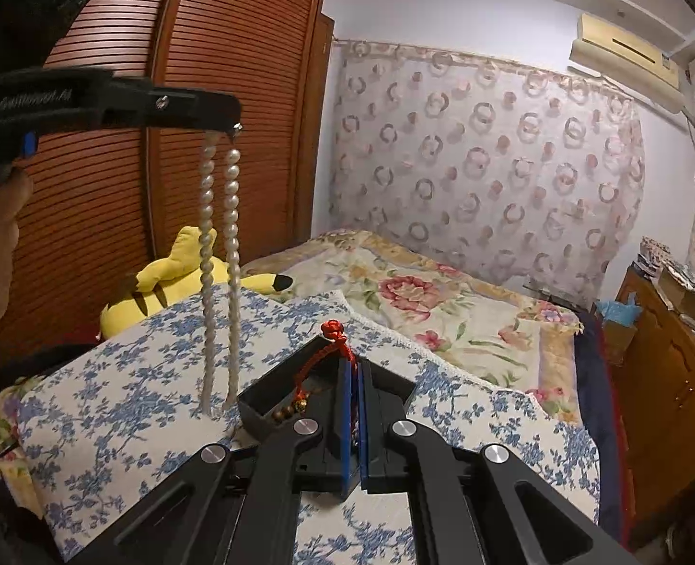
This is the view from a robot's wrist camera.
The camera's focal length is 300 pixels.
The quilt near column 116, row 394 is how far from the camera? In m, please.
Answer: 0.265 m.
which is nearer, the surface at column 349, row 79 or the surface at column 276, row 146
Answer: The surface at column 276, row 146.
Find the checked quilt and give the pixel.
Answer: No checked quilt visible.
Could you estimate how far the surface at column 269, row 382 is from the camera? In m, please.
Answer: 0.279 m.
